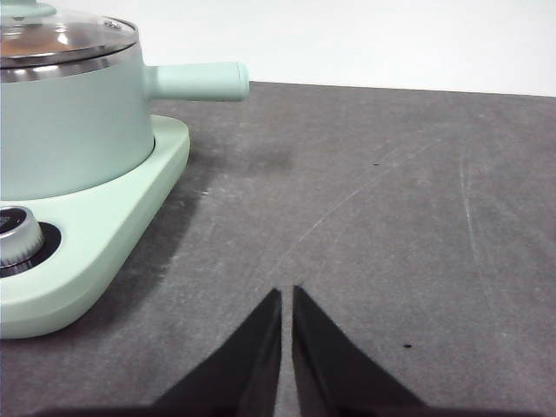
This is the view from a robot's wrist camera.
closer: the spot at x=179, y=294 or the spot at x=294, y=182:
The spot at x=179, y=294
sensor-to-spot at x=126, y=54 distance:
0.275 m
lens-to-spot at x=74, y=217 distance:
0.254 m
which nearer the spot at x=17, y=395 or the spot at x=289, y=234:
The spot at x=17, y=395
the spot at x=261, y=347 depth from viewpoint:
0.085 m
